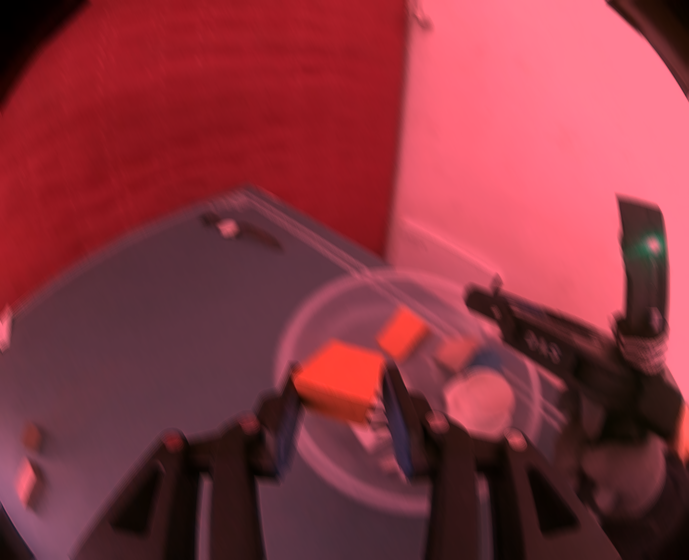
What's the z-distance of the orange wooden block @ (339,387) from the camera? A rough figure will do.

4 in.

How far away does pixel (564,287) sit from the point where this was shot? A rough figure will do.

22 in.

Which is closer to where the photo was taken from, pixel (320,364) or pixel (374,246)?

Pixel (320,364).

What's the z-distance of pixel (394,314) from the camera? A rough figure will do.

11 in.

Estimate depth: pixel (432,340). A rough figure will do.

10 in.

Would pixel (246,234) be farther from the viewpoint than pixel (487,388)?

Yes.

